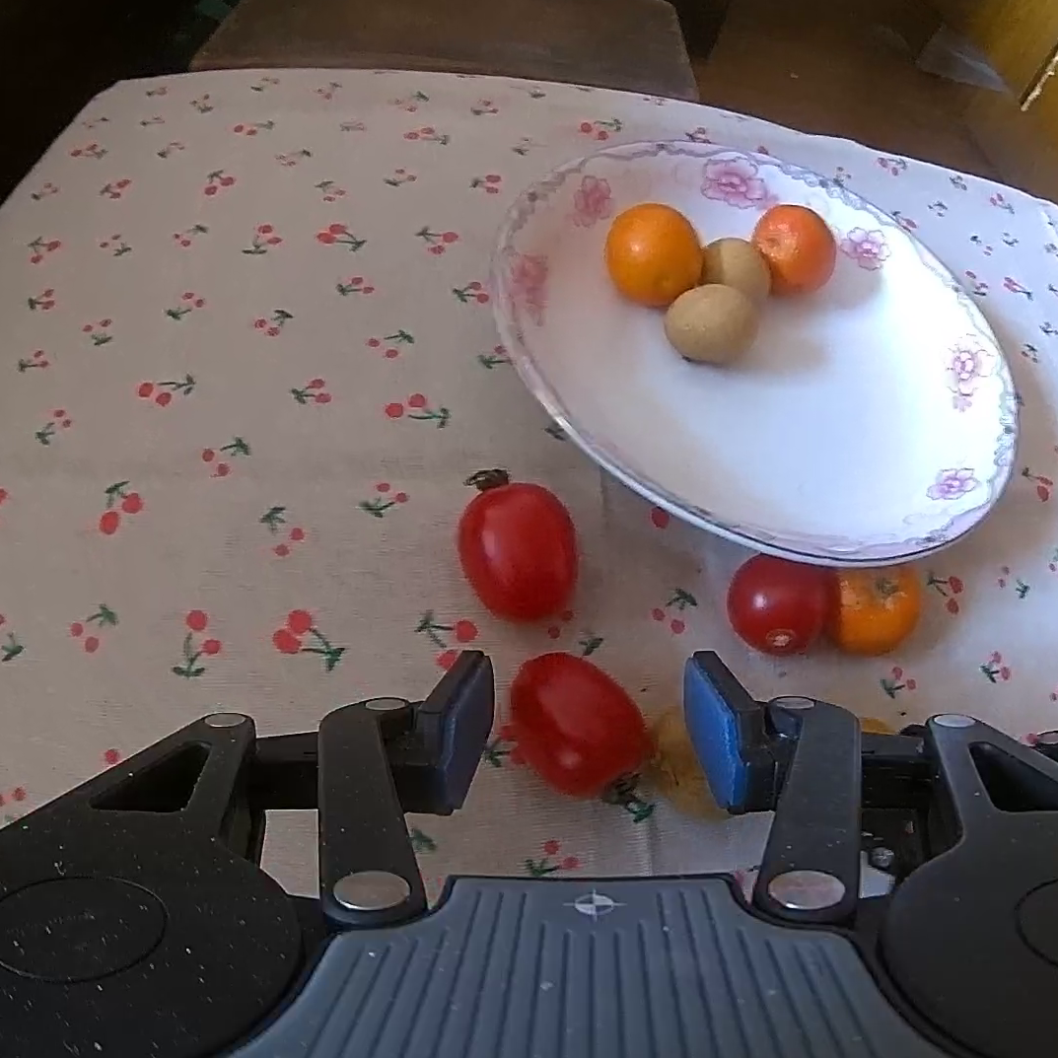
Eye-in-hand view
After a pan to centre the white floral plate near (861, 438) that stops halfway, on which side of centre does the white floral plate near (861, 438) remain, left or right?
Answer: right
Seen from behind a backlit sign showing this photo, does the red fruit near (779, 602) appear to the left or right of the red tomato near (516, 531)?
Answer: left
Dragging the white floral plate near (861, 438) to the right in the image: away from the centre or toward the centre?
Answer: away from the centre
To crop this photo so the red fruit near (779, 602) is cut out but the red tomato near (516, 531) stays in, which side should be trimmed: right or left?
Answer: right
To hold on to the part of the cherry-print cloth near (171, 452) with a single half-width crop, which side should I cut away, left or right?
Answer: right
